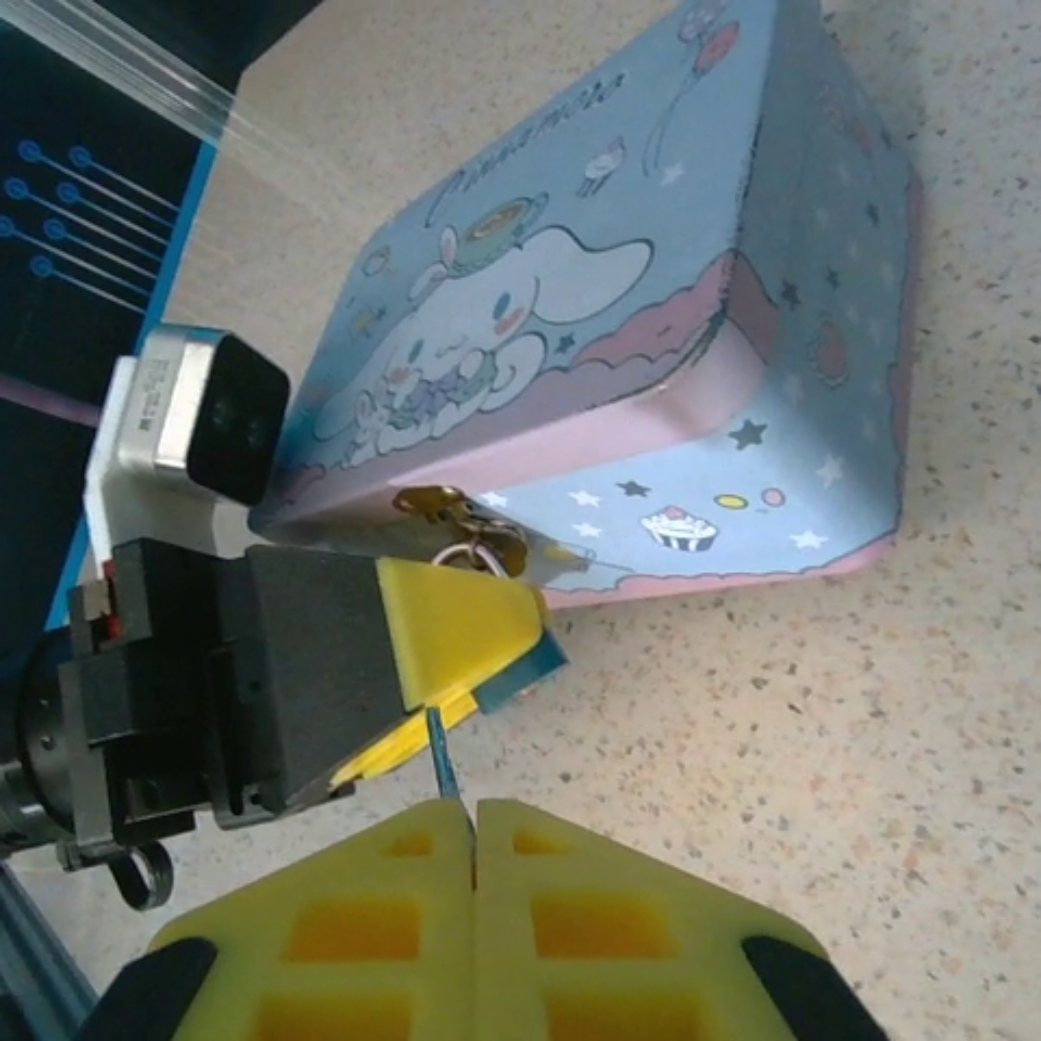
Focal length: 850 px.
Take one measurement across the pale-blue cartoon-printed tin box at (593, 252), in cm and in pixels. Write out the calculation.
True span: about 14.1 cm
Edge pixels: (571, 600), (606, 64)
Span in the image = sqrt((606 - 571)^2 + (600 - 64)^2) = 537 px
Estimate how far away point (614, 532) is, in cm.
19.9
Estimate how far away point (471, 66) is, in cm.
45.2
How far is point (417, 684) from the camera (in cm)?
18.5
